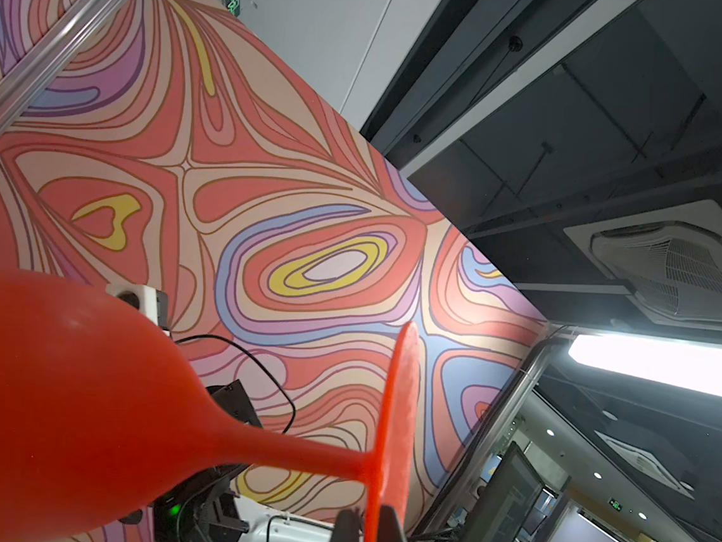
Operator: How far is the spot at [395, 467] from where the picture was taken in meters? Tell me briefly.
Robot: Approximately 0.102 m.
Operator: In this picture, how far from the camera is the spot at [289, 440] in meters? Tell me briefly.
Robot: About 0.113 m.
Operator: what is distance of the spot at [472, 428] to the camera
I need it in meters. Tell me briefly.
Robot: 0.875 m from the camera.
Operator: For this image, determine the depth of the spot at [294, 305]. I need it in meters. Tell me briefly.
Robot: Roughly 0.785 m.
Operator: Quick check: how far is the spot at [175, 291] from the spot at [472, 428] in meters? Tell me briefly.
Robot: Roughly 0.638 m in a straight line.
